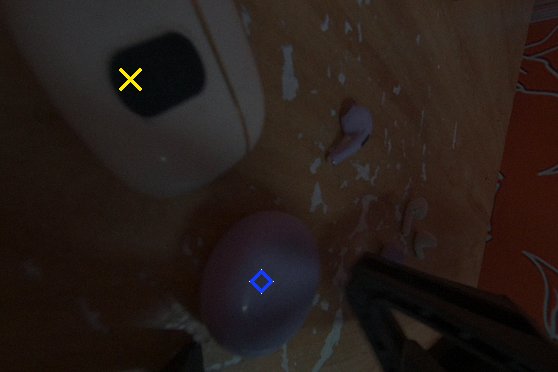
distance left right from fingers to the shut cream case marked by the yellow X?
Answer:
3.1 centimetres left
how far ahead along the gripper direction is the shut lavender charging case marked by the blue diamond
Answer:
about 0.5 centimetres
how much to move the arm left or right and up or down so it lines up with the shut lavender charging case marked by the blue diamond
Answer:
1.1 centimetres left and 2.7 centimetres up
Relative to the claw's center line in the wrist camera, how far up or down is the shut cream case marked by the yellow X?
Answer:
8.4 centimetres up
